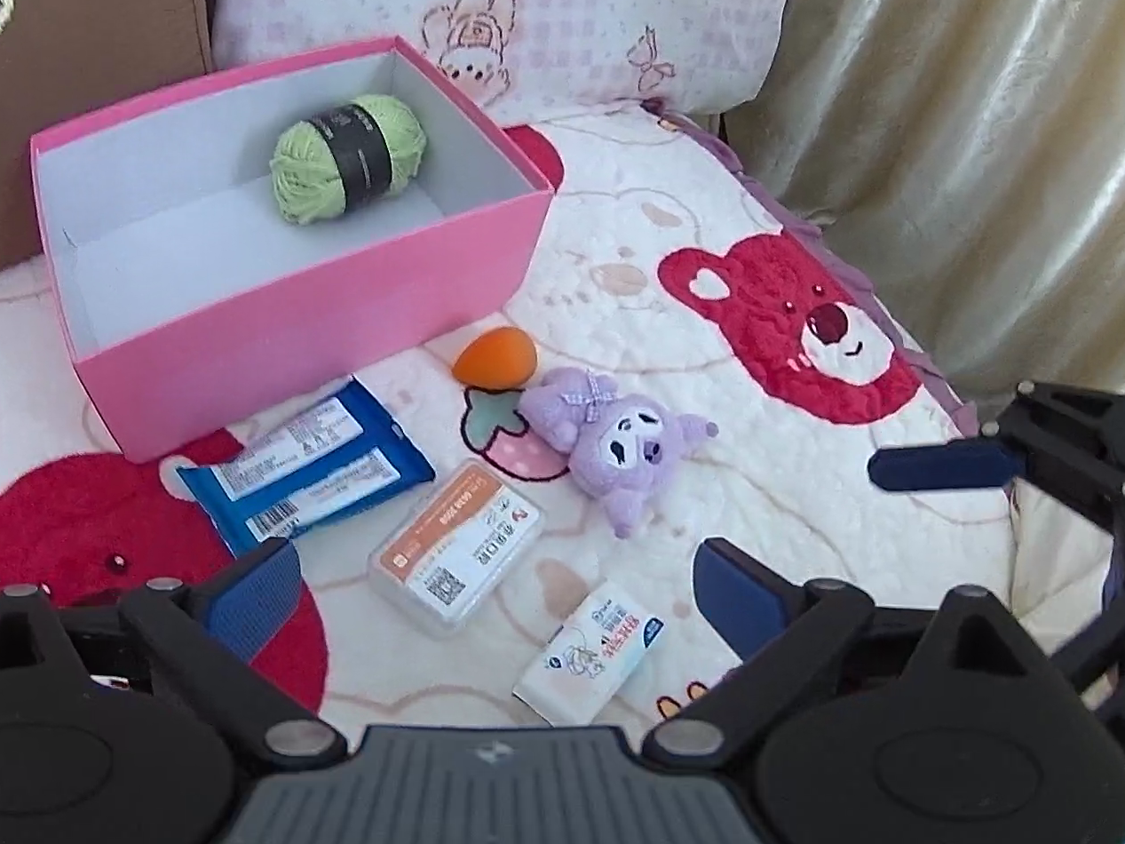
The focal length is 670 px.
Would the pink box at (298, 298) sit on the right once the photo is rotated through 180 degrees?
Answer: yes
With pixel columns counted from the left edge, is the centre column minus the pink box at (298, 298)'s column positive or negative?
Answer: positive
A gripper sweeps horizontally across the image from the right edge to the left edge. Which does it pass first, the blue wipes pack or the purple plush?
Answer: the purple plush
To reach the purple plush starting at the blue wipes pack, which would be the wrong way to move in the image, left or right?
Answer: left
